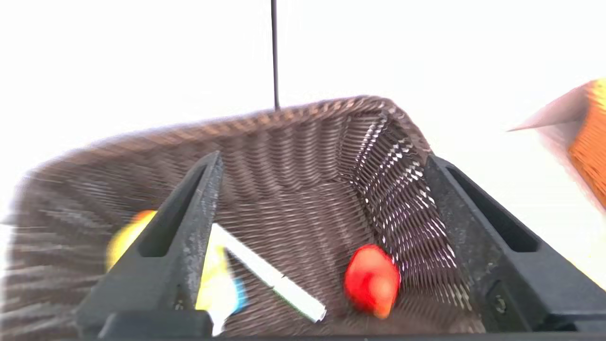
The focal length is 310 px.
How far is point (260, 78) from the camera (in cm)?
23.5
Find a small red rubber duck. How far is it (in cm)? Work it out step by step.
Location: (371, 273)
Edge pixels: (360, 309), (384, 252)
Size in the image = sqrt((384 - 360)^2 + (309 - 252)^2) = 62 px
Actual size: about 5.6 cm
Depth = focal length * actual size / size in the image = 310 * 5.6 / 62 = 28.0 cm
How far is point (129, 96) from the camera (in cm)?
22.3
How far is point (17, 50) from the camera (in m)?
0.179
